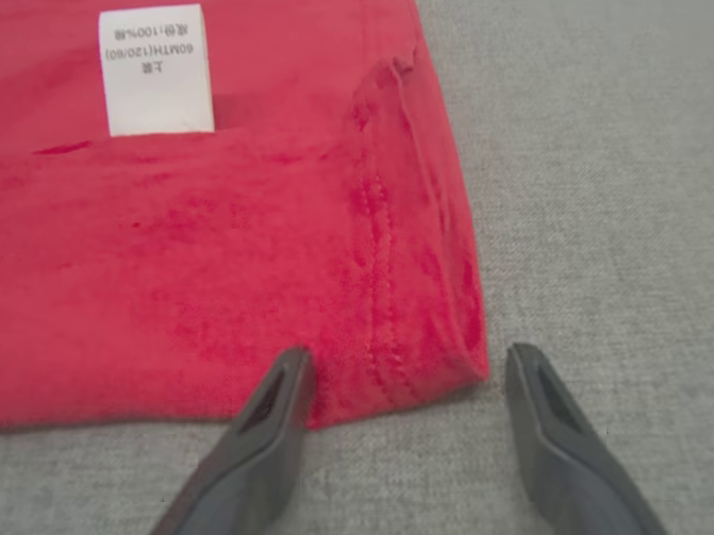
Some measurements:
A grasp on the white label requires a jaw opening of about 2.7 cm.
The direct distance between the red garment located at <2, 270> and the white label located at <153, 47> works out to 6.6 cm.
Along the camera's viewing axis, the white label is 13.2 cm out.
